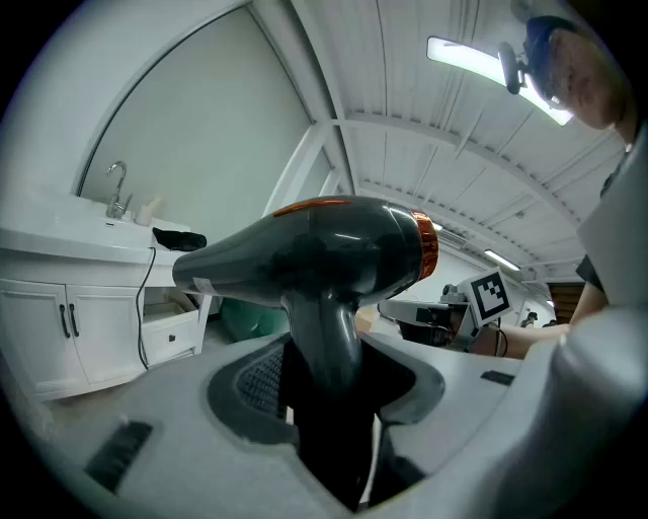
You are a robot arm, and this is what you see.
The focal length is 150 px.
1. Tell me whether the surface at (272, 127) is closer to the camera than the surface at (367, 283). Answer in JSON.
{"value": false}
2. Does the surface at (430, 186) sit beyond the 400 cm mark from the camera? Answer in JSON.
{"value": false}
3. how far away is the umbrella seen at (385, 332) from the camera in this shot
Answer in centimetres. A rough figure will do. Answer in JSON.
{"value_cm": null}
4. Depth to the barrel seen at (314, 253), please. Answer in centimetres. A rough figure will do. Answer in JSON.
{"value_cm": 9}
